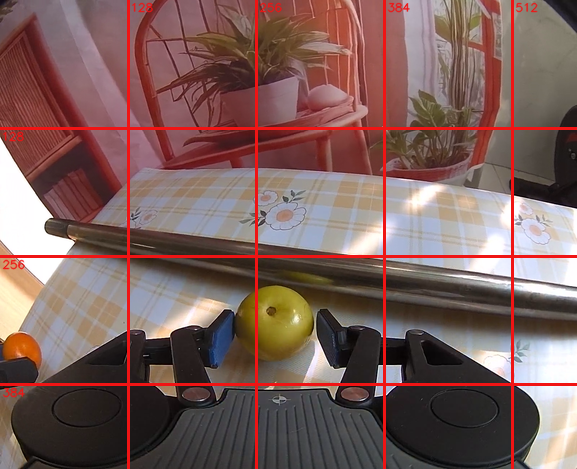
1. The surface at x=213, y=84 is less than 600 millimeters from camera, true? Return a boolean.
true
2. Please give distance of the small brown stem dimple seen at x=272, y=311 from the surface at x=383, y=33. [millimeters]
approximately 547 millimeters
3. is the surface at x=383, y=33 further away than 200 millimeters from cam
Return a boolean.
true
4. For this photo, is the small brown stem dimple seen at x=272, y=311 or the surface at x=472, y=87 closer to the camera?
the small brown stem dimple seen at x=272, y=311
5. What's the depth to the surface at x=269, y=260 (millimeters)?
approximately 191 millimeters
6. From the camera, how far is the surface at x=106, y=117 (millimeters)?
approximately 363 millimeters
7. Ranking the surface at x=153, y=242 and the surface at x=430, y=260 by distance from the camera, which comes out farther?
the surface at x=153, y=242
